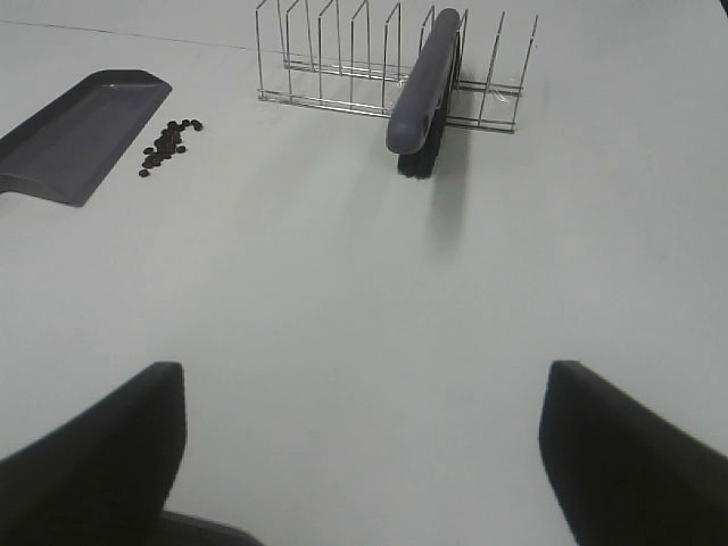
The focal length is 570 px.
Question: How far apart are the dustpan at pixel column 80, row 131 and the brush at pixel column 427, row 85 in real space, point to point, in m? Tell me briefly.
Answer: 0.39 metres

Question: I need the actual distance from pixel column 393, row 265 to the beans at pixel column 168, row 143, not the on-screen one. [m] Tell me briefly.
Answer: About 0.29 metres, straight-line.

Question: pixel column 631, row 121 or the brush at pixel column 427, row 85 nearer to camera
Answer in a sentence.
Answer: The closer one is the brush at pixel column 427, row 85.

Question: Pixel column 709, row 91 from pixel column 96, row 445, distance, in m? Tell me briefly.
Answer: About 0.78 metres apart.

